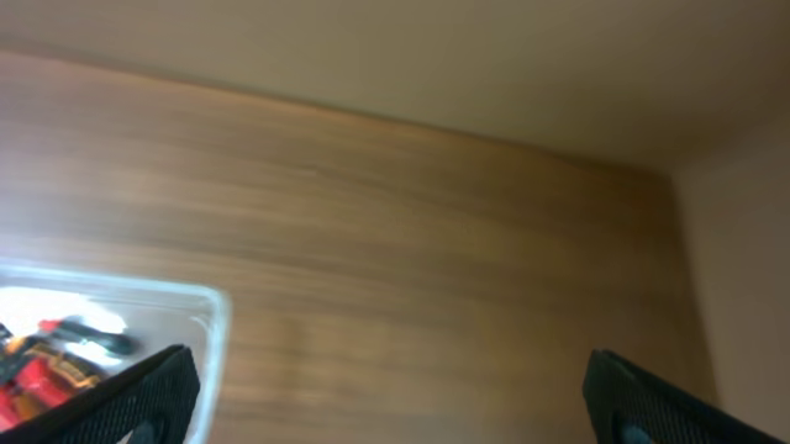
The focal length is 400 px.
Input: Along the gripper's pointing direction, how far is the fingertip plane from the container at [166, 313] (inches)?
Output: The approach-axis offset between the TCP and the container is 10.9 inches.
Input: The gripper needs to line up with the container; what side-to-side move does that take (inches)?
Output: In the left-right direction, the container is displaced from the claw by 9.7 inches to the left.
